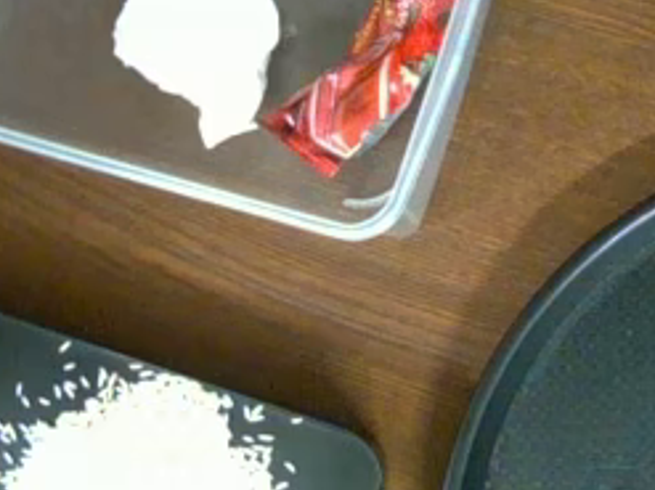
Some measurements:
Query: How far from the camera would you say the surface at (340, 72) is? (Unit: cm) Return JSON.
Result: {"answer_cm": 38.6}
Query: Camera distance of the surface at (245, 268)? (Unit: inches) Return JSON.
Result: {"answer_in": 16.6}
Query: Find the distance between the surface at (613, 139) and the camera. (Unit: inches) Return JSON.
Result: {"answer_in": 14.9}
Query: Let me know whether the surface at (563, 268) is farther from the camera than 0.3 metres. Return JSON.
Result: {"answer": true}
